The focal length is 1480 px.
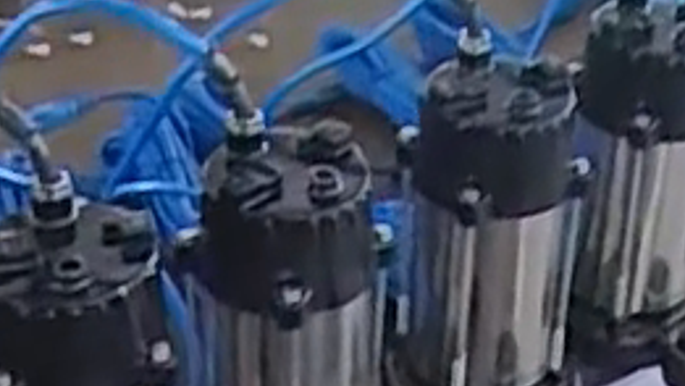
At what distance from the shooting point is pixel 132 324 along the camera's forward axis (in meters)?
0.70

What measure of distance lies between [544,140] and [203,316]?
216 millimetres

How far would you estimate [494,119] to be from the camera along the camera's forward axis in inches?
33.17

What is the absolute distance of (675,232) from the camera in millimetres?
994

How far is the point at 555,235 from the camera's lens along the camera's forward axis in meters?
0.88

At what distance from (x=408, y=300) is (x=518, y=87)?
171mm

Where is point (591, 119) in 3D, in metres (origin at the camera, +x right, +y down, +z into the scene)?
(0.158, -0.047, 0.932)

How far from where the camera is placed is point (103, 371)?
27.74 inches

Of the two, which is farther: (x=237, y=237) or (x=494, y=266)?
(x=494, y=266)

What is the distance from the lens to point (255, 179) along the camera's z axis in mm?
759

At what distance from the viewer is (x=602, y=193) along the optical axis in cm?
95.5

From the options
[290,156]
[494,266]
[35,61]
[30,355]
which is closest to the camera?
[30,355]

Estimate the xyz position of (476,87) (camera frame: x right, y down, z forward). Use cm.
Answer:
(7.8, -6.1, 85.8)

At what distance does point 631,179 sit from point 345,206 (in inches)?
10.95

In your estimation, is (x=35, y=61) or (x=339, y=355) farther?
(x=35, y=61)

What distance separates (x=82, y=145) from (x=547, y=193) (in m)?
0.51

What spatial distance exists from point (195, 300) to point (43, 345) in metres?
0.14

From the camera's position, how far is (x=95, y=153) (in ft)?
4.09

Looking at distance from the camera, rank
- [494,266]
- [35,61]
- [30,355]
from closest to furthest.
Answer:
1. [30,355]
2. [494,266]
3. [35,61]

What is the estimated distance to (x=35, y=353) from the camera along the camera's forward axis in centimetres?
69.7

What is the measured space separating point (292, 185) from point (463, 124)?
0.13 m

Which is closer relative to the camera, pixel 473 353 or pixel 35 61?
pixel 473 353

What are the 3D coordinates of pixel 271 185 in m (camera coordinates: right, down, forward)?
(-0.036, -0.004, 0.757)
